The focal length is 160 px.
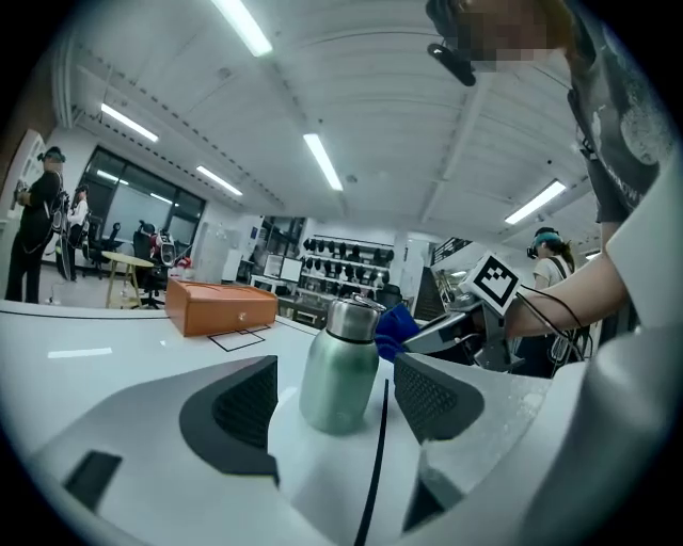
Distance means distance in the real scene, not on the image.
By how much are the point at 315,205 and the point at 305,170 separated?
4.720ft

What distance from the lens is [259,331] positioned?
1.165 ft

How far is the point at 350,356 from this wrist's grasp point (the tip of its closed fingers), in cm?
3.3

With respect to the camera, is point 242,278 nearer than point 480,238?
No

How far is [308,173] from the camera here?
2.80 m

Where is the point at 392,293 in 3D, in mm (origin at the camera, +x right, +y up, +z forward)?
(948, -354, 2864)

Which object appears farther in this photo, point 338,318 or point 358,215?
point 358,215

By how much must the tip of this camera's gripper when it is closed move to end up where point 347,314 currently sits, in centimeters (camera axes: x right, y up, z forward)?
(-0.2, 1.8, 3.3)

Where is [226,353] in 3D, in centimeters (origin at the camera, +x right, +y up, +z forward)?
(-18.9, -13.2, 22.0)

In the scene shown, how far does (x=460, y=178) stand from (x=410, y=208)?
1.36 m

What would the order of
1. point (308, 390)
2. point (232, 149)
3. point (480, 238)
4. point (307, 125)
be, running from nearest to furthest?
1. point (308, 390)
2. point (307, 125)
3. point (232, 149)
4. point (480, 238)

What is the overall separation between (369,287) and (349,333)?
121.85 inches

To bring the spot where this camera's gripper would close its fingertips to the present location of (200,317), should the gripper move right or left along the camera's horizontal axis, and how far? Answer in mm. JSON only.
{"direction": "left", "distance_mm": 261}

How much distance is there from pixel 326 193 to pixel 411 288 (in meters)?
4.15

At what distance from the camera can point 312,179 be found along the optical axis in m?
3.00

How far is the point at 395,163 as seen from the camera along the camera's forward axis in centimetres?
211.9

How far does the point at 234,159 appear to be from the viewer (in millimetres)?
2487

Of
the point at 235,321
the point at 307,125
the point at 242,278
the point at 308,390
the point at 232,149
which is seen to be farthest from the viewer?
the point at 242,278

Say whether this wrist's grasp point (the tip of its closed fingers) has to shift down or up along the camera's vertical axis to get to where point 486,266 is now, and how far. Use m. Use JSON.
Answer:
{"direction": "up", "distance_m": 0.065}

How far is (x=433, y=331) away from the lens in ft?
0.62

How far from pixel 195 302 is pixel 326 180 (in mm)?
3351

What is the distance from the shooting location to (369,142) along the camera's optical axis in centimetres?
182.6

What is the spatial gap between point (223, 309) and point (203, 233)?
16.603ft

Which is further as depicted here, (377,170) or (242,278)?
(242,278)

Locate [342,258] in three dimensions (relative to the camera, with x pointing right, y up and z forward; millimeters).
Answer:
(35, 339, 3411)

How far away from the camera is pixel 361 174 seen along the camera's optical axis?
2.56 meters

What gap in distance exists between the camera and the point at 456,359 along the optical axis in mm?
192
